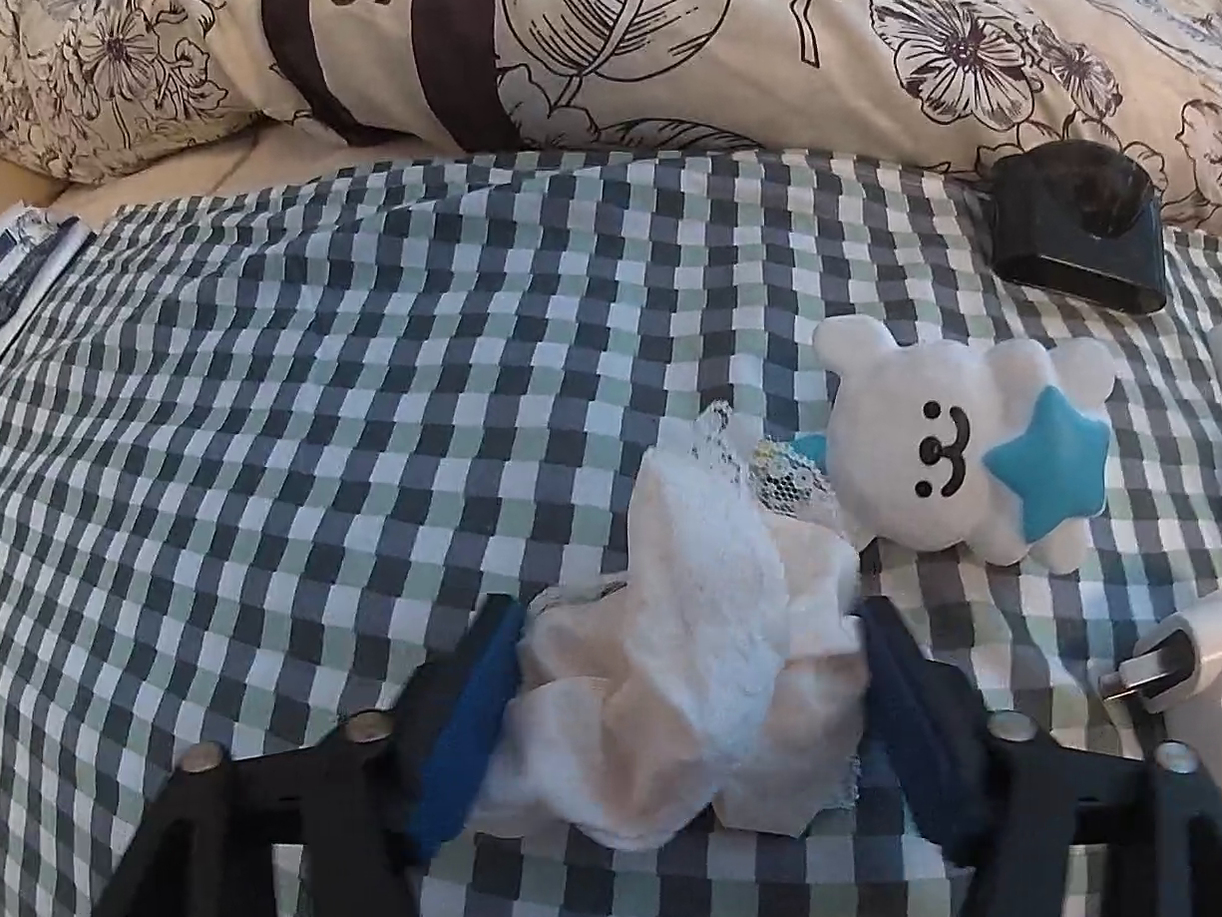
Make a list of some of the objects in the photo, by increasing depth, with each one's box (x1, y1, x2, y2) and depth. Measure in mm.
white bear toy: [813, 315, 1116, 574]; 107 mm
black plastic object: [990, 140, 1167, 314]; 175 mm

